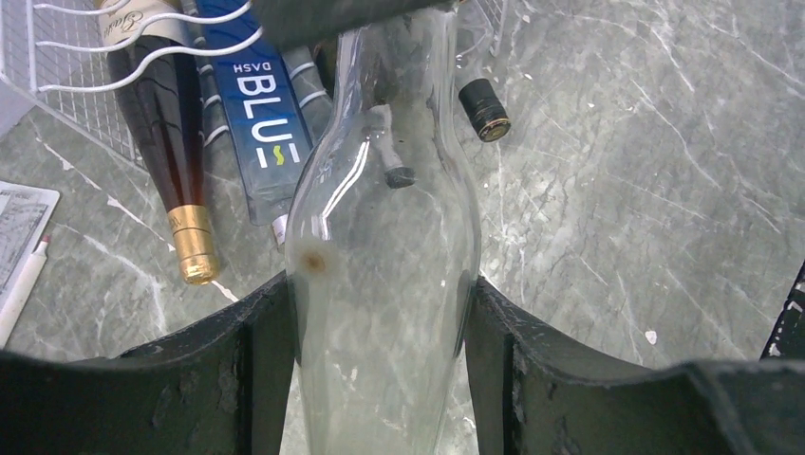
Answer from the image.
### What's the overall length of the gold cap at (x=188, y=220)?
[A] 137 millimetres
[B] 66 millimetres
[B]

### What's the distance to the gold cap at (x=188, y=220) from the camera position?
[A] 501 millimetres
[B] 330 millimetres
[B]

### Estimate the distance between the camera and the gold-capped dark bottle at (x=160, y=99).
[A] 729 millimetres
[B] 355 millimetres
[B]

